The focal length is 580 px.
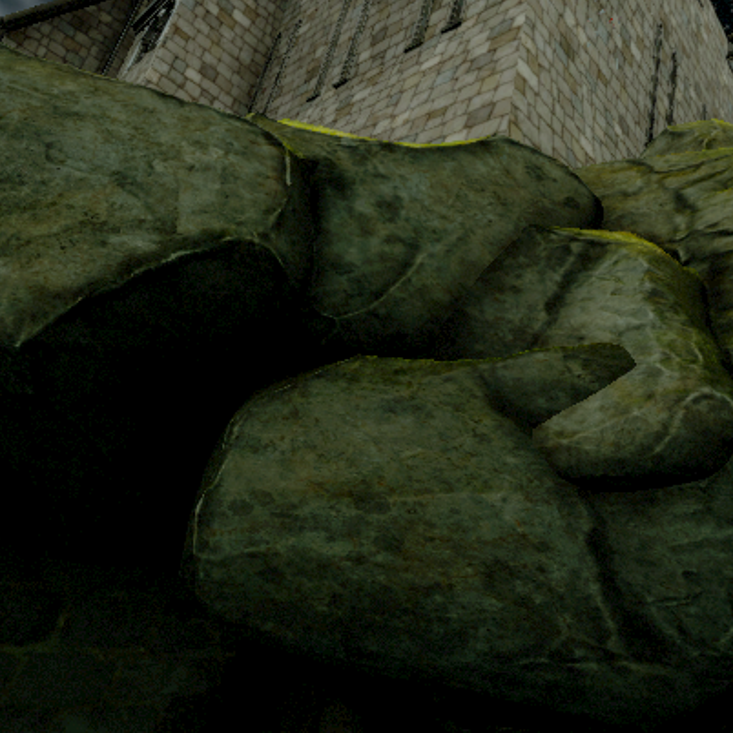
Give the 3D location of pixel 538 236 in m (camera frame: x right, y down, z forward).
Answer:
(1.31, -0.99, 4.25)

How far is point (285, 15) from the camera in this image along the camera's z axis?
53.9 feet

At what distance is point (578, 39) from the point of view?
9787 millimetres

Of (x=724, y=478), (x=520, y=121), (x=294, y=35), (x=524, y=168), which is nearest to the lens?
(x=724, y=478)

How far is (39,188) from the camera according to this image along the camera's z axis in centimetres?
331

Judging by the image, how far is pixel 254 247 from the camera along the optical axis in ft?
11.3

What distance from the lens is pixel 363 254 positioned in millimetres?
4059

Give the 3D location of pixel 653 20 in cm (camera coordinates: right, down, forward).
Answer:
(667, -801, 1224)

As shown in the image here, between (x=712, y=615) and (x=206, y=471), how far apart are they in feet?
9.68

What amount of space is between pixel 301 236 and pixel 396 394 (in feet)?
3.95

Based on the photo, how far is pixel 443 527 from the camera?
332 centimetres

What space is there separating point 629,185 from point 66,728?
6756 millimetres

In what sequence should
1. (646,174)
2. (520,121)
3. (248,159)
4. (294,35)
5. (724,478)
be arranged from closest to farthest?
(724,478) → (248,159) → (646,174) → (520,121) → (294,35)

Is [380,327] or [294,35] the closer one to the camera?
[380,327]

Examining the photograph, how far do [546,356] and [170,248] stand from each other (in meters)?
2.33

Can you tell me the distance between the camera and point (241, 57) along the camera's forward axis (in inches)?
620

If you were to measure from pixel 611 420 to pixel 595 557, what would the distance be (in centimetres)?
76

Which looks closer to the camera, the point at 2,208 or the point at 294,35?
the point at 2,208

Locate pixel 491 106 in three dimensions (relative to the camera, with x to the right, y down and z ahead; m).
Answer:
(1.76, -3.67, 7.75)

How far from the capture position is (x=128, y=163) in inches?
134

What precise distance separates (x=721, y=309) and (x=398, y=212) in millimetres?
2303

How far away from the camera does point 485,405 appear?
3701 millimetres
